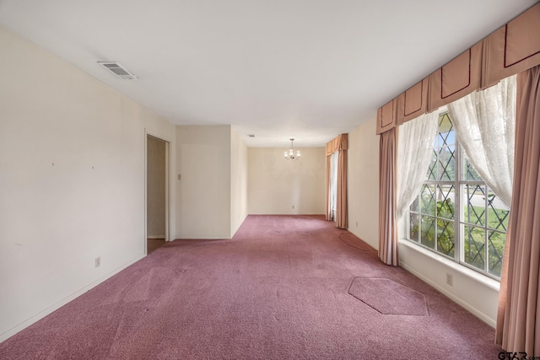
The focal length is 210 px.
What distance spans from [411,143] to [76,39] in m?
3.95

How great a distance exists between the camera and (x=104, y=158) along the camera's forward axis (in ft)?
9.02

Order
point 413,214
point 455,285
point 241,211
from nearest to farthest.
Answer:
point 455,285, point 413,214, point 241,211

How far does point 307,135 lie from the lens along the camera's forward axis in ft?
19.0

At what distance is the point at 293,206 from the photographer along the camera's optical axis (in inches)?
317

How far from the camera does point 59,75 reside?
219 cm

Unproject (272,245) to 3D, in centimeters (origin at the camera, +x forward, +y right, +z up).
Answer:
(427, 6, -133)

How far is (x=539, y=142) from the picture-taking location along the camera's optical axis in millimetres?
1389

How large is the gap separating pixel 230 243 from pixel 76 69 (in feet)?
11.7

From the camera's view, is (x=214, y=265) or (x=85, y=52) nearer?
(x=85, y=52)

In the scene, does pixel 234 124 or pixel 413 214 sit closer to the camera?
pixel 413 214

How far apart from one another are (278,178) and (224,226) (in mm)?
3740

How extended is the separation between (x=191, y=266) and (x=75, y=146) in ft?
7.05

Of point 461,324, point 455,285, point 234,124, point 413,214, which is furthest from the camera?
point 234,124

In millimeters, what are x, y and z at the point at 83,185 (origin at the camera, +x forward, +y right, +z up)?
(2453, -2166, -59)

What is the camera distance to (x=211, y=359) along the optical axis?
1.54m

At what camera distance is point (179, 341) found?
1.71 metres

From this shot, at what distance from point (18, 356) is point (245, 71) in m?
3.09

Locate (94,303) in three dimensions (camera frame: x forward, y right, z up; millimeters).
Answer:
(2234, -1865, -1315)

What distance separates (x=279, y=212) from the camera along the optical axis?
8086 mm

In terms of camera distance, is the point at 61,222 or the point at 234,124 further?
the point at 234,124

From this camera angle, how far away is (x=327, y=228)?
5.88 meters

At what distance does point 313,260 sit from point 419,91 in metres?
2.79
